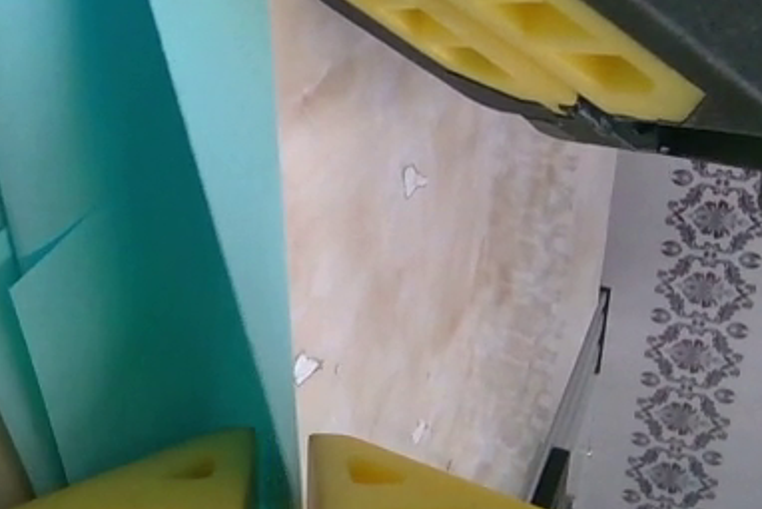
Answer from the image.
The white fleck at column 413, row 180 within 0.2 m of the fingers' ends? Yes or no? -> Yes
